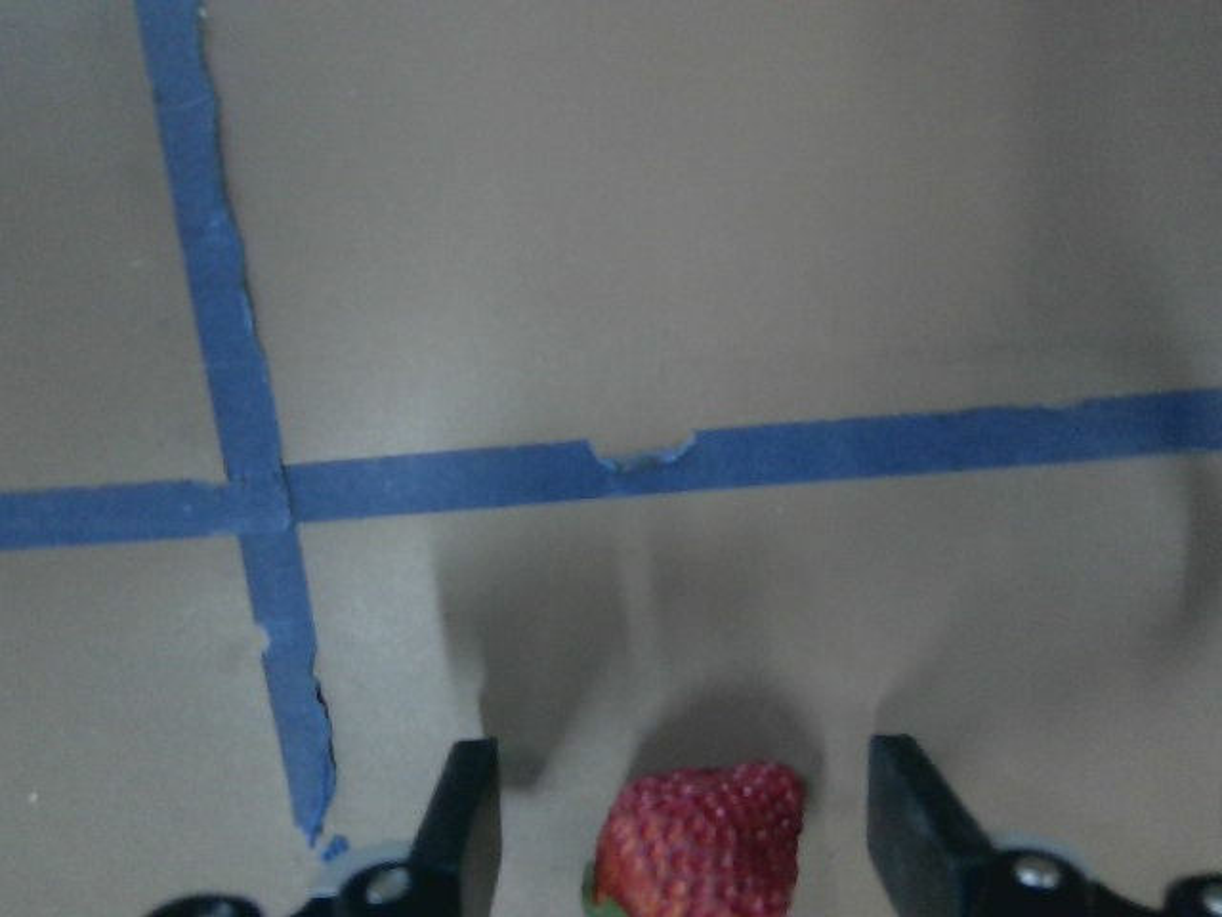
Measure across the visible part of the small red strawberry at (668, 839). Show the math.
Real size ≈ 3.2 cm
Edge pixels: (598, 839), (797, 839)
Size in pixels = 797 − 598 = 199 px
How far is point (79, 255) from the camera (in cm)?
13.5
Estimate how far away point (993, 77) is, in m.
0.125
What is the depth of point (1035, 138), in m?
0.127
